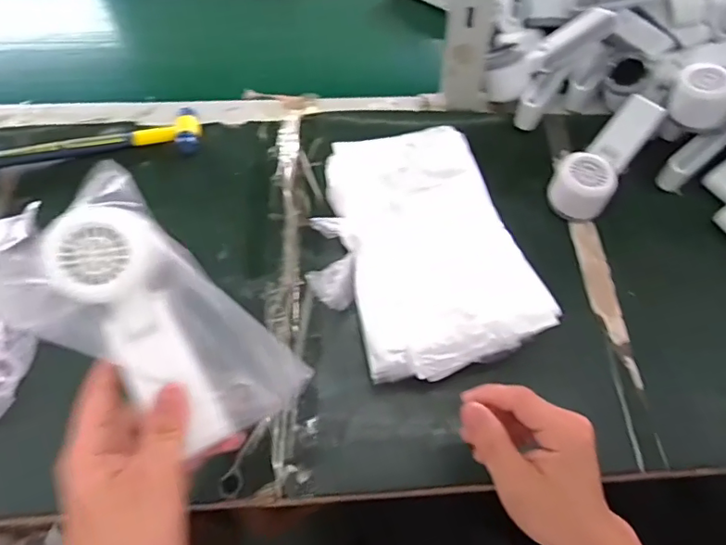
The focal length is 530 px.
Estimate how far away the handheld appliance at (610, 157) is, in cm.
58.6
